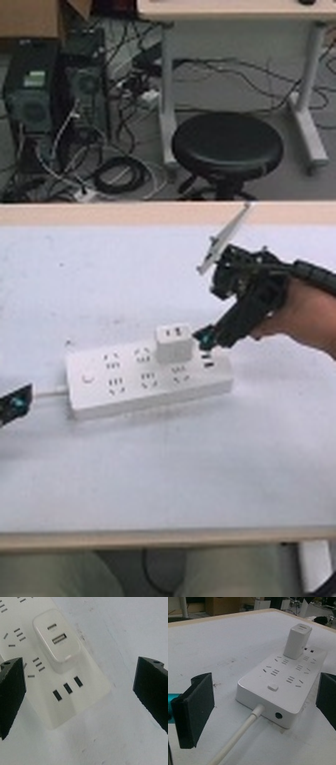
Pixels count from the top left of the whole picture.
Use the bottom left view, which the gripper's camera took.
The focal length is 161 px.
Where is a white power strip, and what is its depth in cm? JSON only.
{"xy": [32, 654], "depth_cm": 18.2}
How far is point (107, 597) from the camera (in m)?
0.23
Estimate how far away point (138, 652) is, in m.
0.22
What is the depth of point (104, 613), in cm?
22.9
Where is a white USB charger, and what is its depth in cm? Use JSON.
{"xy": [57, 641], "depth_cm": 18.6}
